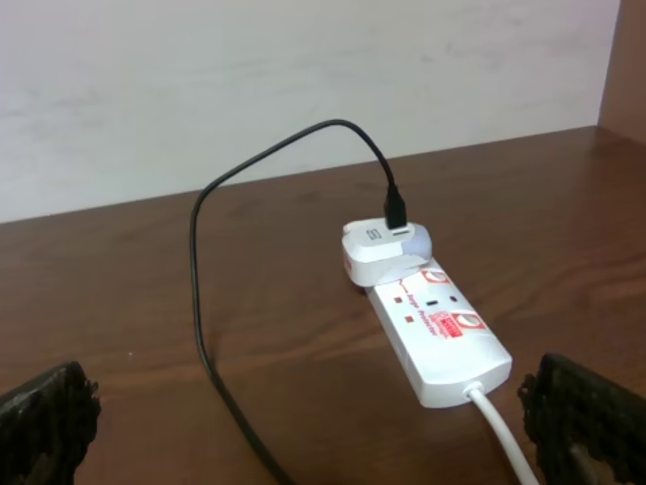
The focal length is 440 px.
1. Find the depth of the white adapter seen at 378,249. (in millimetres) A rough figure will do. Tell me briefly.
The depth is 345 millimetres.
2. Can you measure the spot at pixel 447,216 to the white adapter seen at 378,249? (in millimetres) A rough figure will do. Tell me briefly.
I get 172 millimetres.
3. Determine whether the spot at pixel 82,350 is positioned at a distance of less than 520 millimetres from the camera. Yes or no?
yes
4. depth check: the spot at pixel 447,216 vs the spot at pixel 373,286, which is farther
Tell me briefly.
The spot at pixel 447,216 is more distant.
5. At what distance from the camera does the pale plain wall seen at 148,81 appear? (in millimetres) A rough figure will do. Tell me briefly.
The pale plain wall seen at 148,81 sits about 521 millimetres away.
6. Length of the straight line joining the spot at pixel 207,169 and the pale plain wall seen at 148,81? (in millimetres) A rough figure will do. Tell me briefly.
The distance is about 132 millimetres.
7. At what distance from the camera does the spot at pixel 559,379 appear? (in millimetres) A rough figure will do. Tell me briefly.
That's 83 millimetres.
